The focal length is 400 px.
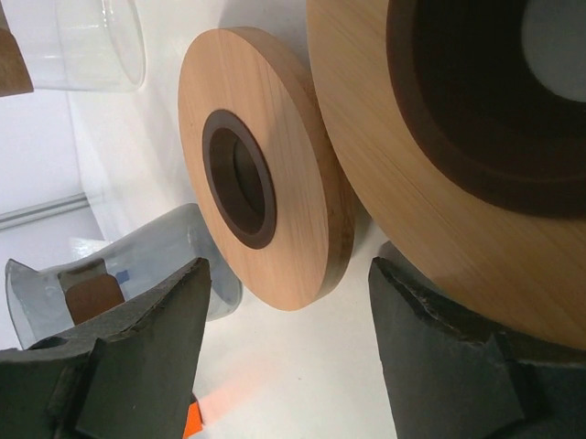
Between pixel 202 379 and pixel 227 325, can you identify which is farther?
pixel 202 379

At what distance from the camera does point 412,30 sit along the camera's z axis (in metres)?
0.080

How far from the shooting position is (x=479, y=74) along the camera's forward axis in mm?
82

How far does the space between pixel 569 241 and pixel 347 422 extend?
0.181 metres

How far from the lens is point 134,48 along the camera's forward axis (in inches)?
11.42

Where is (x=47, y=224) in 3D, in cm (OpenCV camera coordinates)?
(-60.8, 1.2, 97.1)

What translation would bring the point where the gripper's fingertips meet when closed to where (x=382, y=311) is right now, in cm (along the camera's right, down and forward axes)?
(3.0, 1.3, -2.2)

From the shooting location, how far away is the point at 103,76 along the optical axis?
298 mm

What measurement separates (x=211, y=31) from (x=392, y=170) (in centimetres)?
9.1

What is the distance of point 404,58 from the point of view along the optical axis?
8.3 cm

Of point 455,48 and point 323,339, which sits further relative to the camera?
point 323,339

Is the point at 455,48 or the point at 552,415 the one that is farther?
the point at 455,48

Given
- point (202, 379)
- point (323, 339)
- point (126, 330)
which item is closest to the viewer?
point (126, 330)

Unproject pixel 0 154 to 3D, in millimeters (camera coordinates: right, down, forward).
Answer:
(-549, -123, 735)

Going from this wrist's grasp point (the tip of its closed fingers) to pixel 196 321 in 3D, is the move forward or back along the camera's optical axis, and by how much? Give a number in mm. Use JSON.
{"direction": "back", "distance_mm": 24}

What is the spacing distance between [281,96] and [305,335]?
0.468 ft

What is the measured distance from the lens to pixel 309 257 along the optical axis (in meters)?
0.140

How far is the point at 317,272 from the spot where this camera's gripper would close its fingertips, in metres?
0.014

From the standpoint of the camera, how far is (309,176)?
4.88 inches

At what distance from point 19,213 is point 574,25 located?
1115 millimetres

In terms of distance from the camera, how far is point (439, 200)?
8.8 centimetres

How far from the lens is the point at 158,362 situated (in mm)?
90

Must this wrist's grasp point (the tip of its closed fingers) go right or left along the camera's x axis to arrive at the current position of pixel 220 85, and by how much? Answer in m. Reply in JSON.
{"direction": "left", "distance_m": 0.027}

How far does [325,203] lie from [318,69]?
0.129ft

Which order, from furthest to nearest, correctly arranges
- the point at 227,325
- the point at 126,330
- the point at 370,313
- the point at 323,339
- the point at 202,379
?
the point at 202,379, the point at 227,325, the point at 323,339, the point at 370,313, the point at 126,330

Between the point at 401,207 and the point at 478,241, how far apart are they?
0.070 feet

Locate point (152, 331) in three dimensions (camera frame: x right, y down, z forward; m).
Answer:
(-0.030, 0.024, 0.085)
